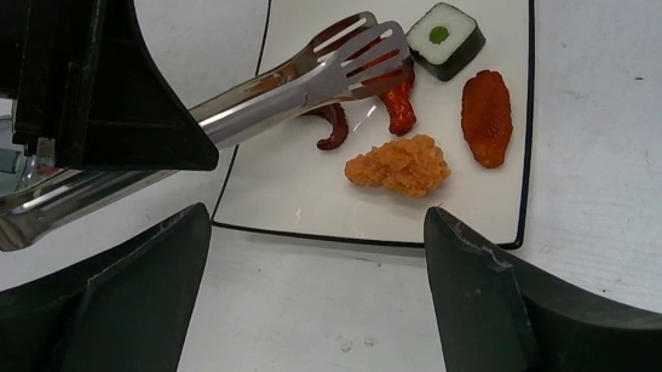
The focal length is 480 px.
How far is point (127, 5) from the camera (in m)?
0.212
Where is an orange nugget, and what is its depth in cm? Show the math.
Location: (487, 121)
Edges: (461, 119), (511, 119)
Apparent size = 511 − 461 = 50 px
Actual size ≈ 3.1 cm
Depth = focal length × actual size ÷ apparent size = 480 × 3.1 ÷ 50 = 29.8 cm
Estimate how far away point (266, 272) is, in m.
0.342
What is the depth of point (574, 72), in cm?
31.2
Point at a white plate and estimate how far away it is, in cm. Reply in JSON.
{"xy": [288, 187], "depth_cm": 35.0}
